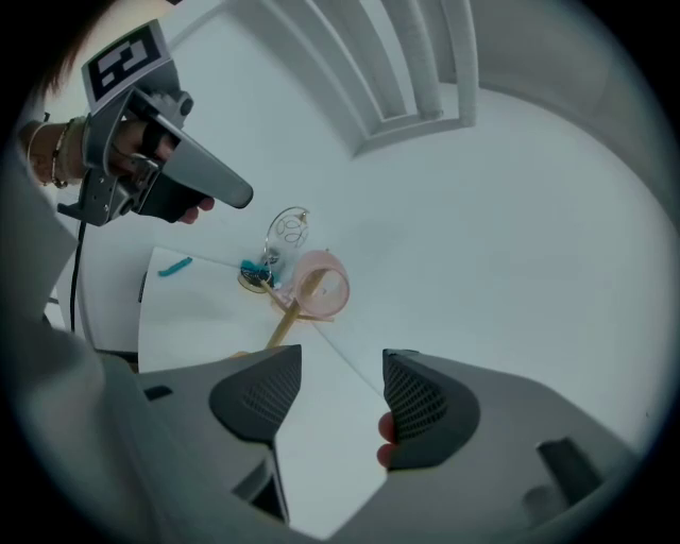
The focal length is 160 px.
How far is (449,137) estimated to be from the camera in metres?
0.55

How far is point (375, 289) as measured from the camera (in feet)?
1.93

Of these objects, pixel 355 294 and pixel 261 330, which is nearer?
pixel 261 330

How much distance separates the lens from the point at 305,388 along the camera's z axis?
37.8 cm

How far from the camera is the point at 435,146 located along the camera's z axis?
583 mm

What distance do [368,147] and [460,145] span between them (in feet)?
1.59

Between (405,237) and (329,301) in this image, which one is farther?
(405,237)

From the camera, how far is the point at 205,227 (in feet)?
1.67

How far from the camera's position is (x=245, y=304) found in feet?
1.74

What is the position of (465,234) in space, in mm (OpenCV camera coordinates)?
(438, -121, 471)

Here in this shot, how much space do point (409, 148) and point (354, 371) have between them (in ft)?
3.42

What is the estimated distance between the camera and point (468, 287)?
0.44 m

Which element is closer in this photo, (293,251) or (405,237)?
(405,237)

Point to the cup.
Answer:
(318, 282)

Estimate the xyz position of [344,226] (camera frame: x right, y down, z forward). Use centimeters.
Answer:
(1.9, -19.4, 72.3)

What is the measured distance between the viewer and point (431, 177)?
56.8 cm

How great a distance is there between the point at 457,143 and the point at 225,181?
36.19 inches

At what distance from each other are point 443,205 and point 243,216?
0.80 m
